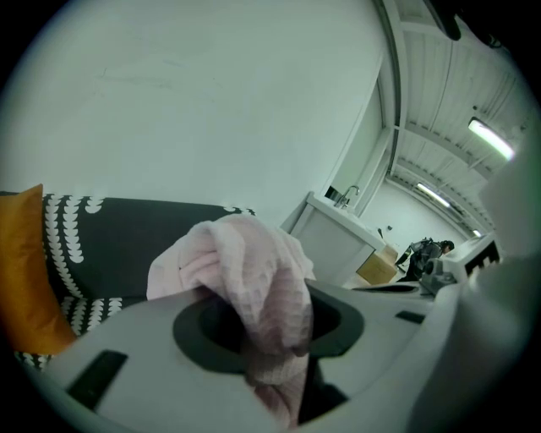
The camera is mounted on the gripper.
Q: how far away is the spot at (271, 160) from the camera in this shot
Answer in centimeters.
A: 46 cm.
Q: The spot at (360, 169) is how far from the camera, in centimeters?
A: 166 cm.
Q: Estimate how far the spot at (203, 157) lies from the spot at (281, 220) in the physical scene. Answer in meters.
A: 0.52 m.
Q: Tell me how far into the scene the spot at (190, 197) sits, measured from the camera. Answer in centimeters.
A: 35 cm.
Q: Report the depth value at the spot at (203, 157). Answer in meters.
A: 0.31 m.
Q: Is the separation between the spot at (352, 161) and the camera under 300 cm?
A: Yes.
